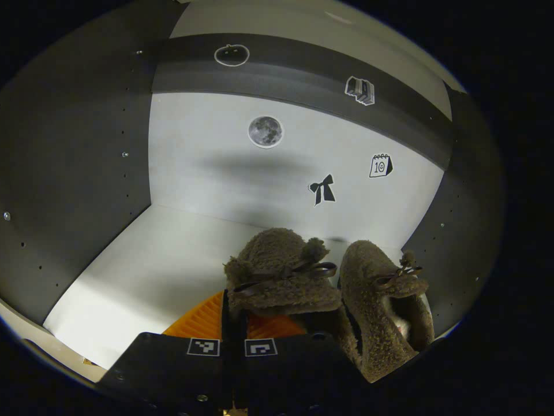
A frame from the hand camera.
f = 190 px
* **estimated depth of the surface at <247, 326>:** 8.5 cm
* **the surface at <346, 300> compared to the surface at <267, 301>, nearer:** the surface at <267, 301>
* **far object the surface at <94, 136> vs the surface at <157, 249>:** the surface at <157, 249>
